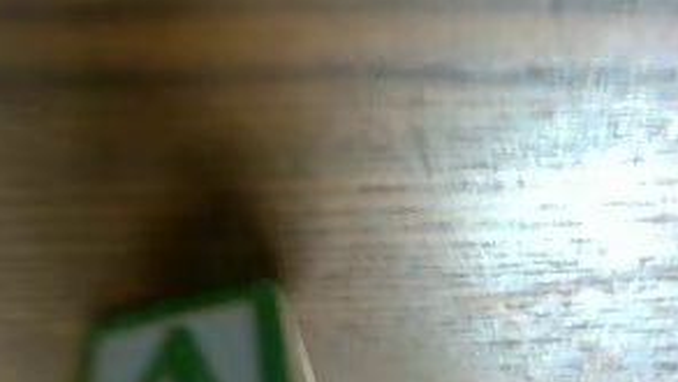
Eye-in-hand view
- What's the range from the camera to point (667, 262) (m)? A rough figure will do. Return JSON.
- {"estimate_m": 0.12}
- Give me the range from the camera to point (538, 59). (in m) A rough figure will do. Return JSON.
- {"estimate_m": 0.10}
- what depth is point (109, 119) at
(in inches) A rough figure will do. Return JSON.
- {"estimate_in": 4}
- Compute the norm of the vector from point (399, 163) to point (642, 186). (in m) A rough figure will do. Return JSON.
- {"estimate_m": 0.03}
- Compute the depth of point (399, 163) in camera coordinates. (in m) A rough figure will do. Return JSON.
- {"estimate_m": 0.10}
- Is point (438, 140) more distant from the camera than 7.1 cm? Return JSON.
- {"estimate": true}
